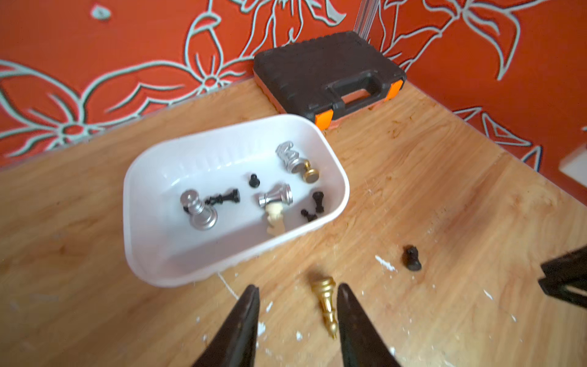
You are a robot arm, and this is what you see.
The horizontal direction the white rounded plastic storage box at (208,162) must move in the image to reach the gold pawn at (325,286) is right.
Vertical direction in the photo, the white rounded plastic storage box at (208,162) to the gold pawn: down.
